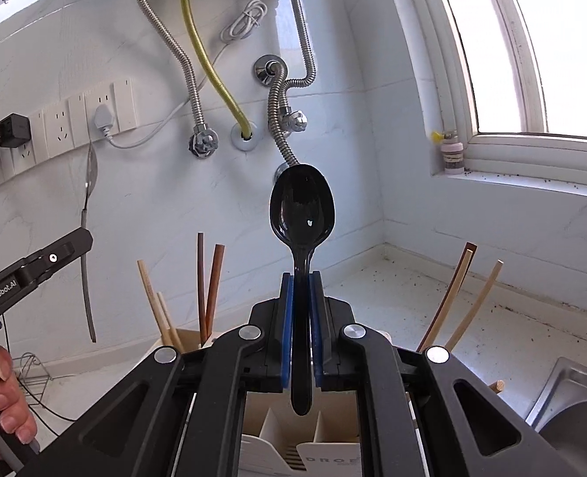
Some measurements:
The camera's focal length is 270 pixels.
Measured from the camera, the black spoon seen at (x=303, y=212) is 132 millimeters away.
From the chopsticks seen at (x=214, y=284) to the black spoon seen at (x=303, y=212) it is 136 millimeters.
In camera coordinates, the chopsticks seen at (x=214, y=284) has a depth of 232 millimeters.
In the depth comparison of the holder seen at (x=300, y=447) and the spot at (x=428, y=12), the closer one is the holder seen at (x=300, y=447).
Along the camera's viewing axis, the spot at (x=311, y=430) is 217 millimeters out.
